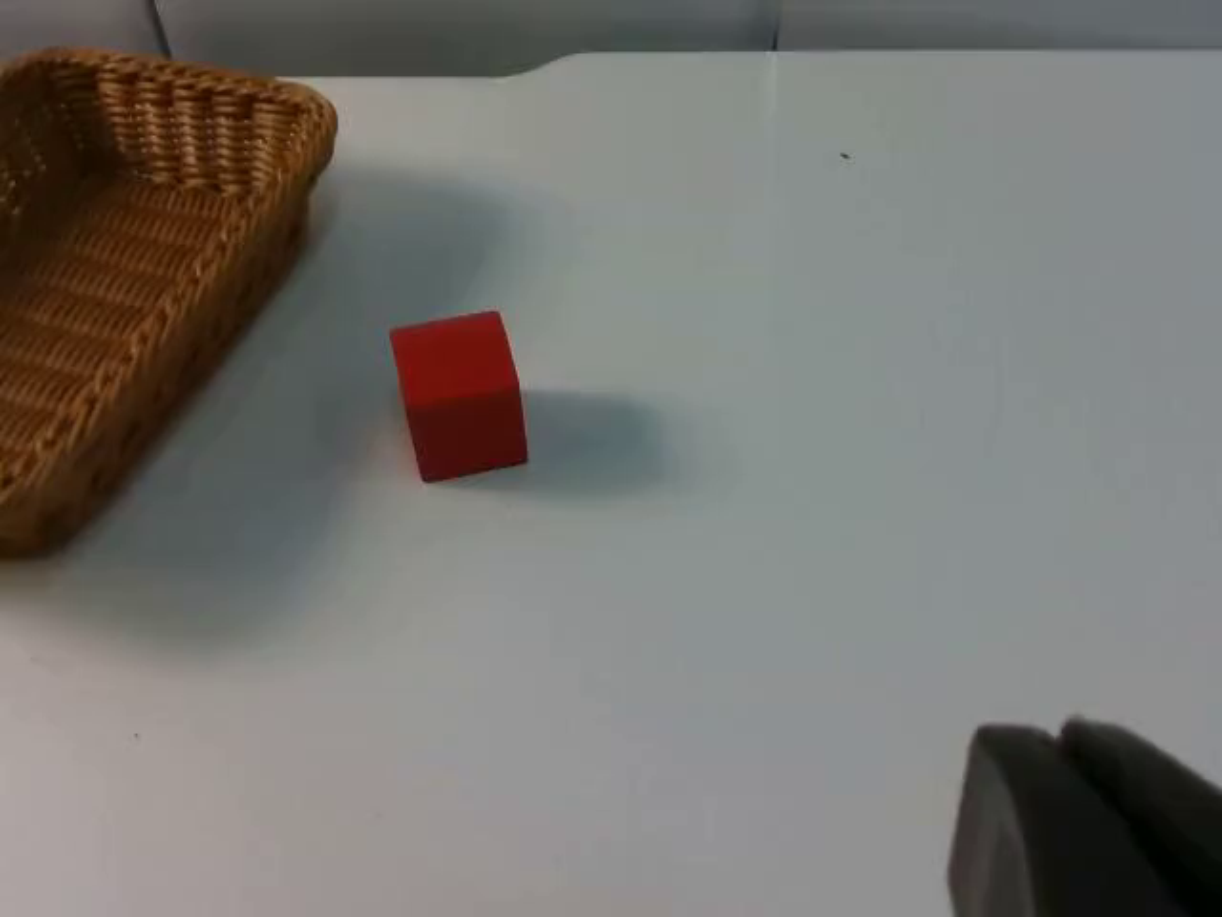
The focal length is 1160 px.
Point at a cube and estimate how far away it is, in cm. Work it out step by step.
Location: (461, 396)
Opposite edges: (446, 319), (477, 473)
Span in pixels = sqrt((477 - 446)^2 + (473 - 319)^2) = 157 px
Real span ≈ 6.8 cm
Distance from the camera = focal length * real span / span in pixels = 1160 * 6.8 / 157 = 50.2 cm
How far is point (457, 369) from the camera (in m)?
0.484
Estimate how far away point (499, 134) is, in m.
0.683
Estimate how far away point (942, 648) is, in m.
0.450
